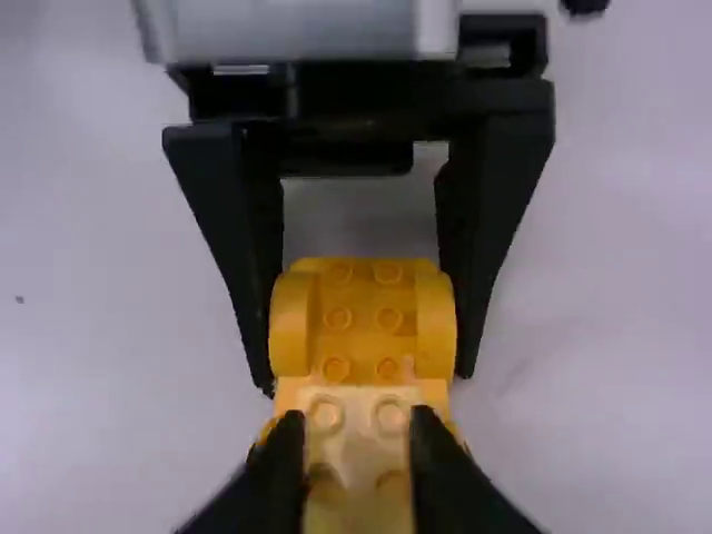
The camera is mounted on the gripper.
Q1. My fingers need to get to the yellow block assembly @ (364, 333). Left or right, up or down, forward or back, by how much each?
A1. 0.1 centimeters to the right, 0.4 centimeters up and 3.3 centimeters forward

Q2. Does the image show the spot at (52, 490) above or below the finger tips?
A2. below

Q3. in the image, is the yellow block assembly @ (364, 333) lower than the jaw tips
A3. no

